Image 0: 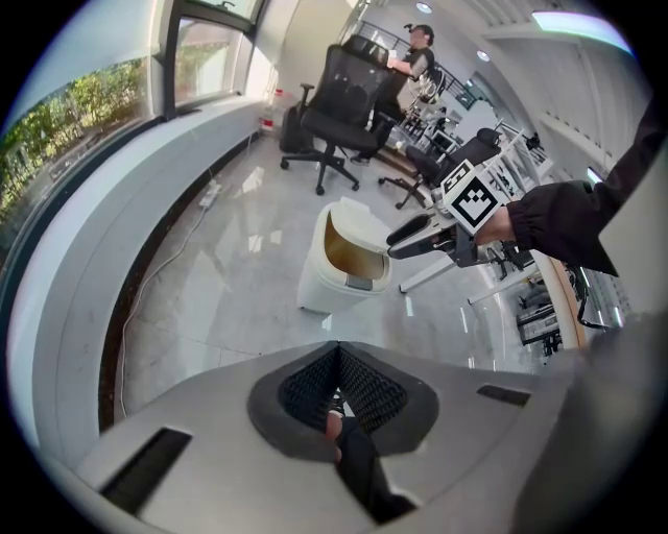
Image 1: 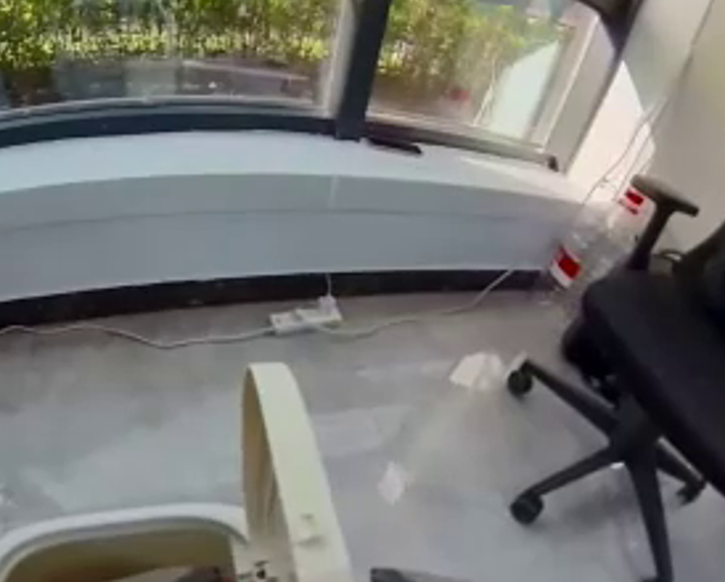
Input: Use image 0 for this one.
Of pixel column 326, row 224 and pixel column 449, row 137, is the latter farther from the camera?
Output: yes
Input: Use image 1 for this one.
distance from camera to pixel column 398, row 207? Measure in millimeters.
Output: 1050 mm
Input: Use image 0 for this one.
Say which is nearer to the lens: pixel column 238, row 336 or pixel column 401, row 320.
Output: pixel column 238, row 336
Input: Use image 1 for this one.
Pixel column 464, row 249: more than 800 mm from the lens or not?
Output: yes
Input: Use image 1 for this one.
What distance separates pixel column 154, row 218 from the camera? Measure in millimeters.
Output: 809 mm
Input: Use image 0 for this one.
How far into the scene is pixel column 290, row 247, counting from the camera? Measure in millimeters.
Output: 771 mm
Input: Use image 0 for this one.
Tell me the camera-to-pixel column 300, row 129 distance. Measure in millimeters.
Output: 1067 mm
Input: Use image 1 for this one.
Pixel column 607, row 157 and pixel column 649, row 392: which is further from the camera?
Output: pixel column 607, row 157
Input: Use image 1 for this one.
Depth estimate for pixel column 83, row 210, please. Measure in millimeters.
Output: 725 mm
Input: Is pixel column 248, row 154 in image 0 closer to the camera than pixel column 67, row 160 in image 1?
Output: no
